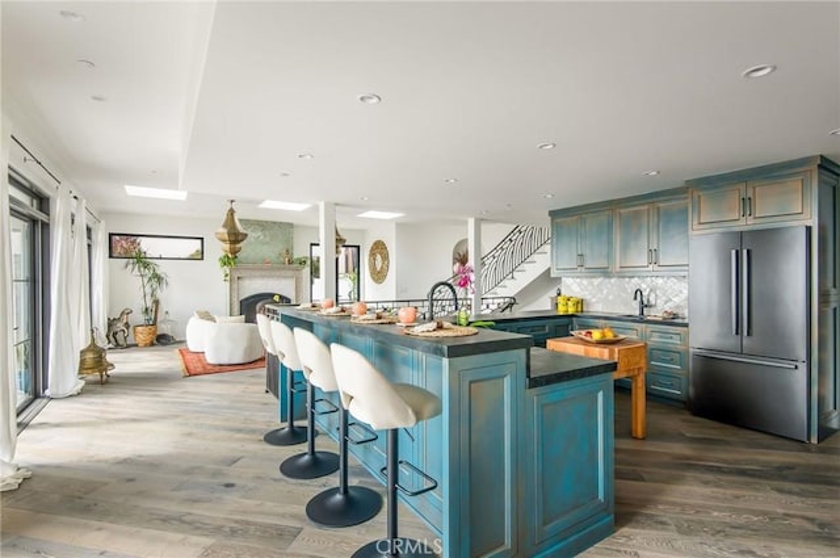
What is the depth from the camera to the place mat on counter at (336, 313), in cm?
311.6
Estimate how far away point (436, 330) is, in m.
1.963
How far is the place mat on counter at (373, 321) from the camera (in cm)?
256.1
